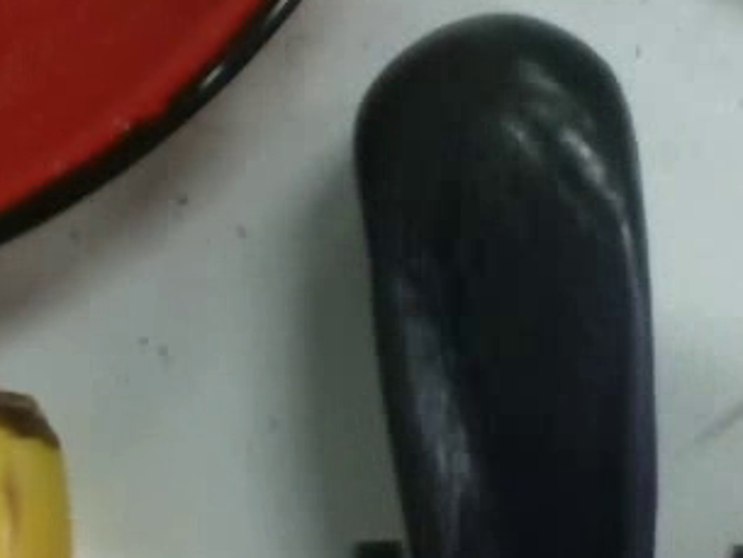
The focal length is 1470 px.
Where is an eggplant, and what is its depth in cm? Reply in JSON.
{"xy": [495, 135], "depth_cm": 19.1}
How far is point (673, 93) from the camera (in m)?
0.23
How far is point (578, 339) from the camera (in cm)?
19.0
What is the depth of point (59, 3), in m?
0.23
